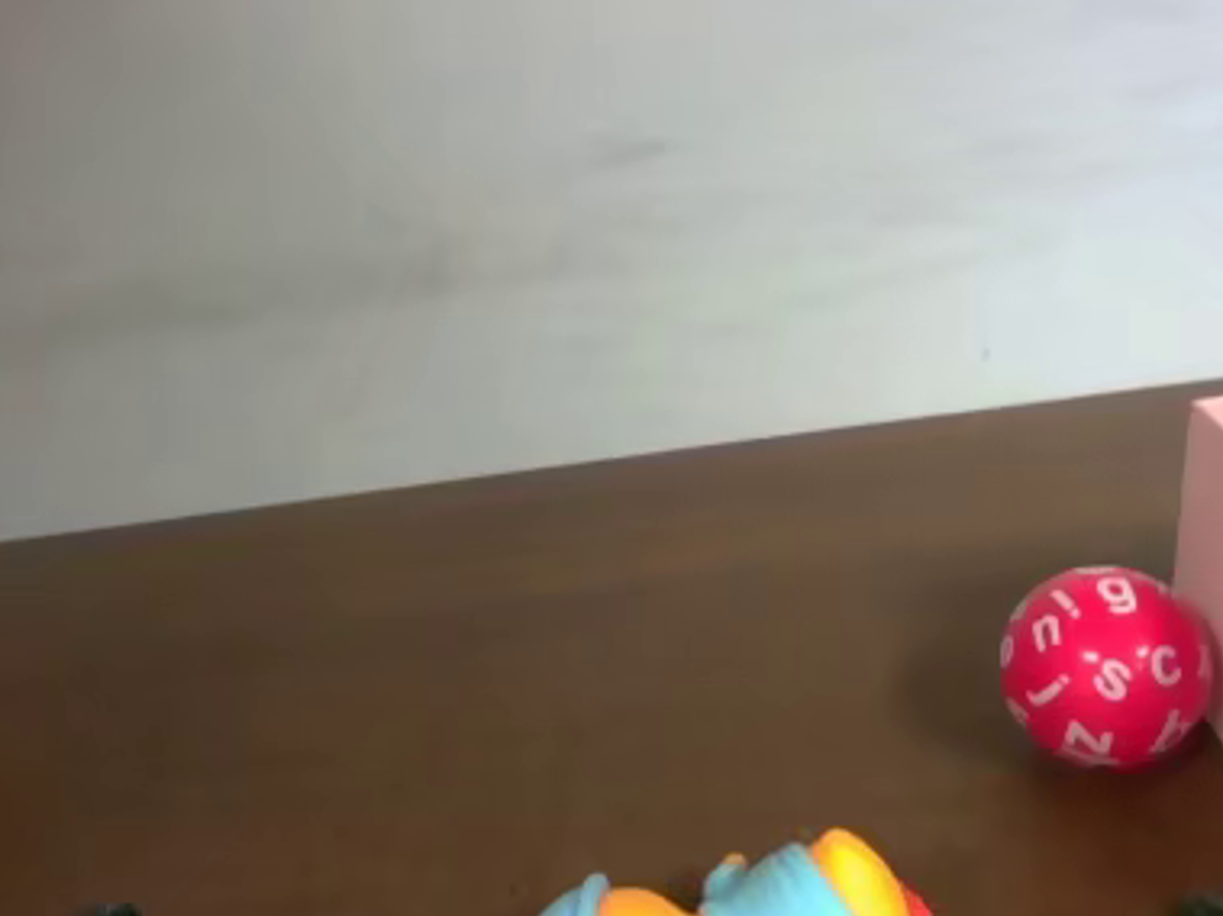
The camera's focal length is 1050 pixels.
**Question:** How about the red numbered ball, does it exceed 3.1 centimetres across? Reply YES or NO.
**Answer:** YES

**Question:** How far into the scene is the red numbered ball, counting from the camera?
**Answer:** 31.8 centimetres

